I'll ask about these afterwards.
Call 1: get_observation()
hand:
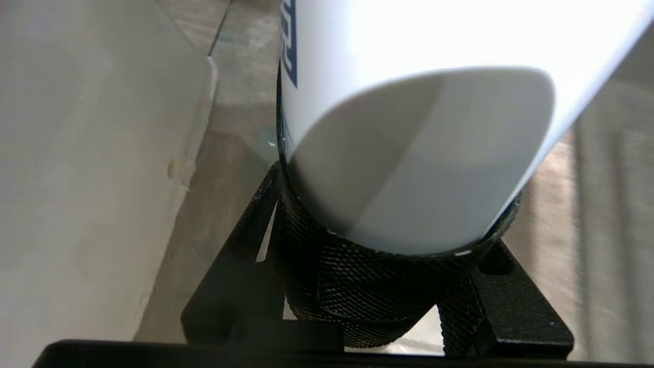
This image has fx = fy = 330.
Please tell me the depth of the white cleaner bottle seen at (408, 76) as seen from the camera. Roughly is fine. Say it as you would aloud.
four centimetres
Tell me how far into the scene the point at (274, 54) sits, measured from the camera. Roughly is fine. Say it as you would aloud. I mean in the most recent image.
thirty-six centimetres
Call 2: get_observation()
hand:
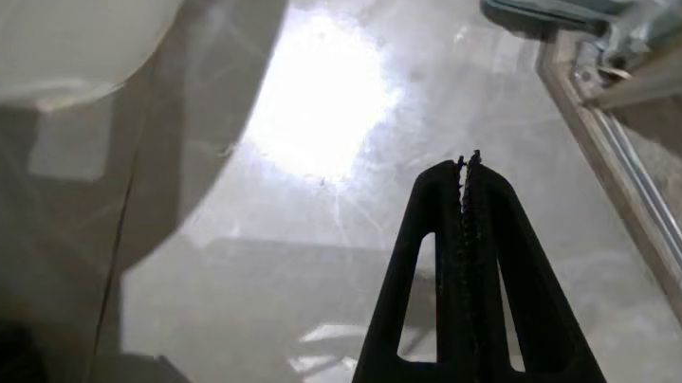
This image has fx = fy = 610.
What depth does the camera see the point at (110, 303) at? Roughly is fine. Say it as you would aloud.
fifty-nine centimetres
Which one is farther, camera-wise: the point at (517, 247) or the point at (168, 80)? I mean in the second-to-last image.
the point at (517, 247)
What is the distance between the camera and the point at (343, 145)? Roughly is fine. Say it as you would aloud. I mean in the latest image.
fifty-seven centimetres
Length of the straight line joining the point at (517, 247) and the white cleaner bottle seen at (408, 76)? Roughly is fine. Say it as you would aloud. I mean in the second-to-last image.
thirty-three centimetres
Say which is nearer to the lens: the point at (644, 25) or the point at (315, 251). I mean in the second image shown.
the point at (644, 25)
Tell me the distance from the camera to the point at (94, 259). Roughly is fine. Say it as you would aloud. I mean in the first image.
twenty-one centimetres
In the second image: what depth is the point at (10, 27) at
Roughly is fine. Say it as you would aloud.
thirty-nine centimetres
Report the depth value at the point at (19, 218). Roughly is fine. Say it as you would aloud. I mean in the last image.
fifty-nine centimetres
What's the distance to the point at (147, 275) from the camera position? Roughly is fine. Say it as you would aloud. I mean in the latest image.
fifty-nine centimetres
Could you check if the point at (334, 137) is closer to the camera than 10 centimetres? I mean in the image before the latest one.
yes
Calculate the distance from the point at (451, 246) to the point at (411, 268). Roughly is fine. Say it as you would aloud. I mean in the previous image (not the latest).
one centimetre
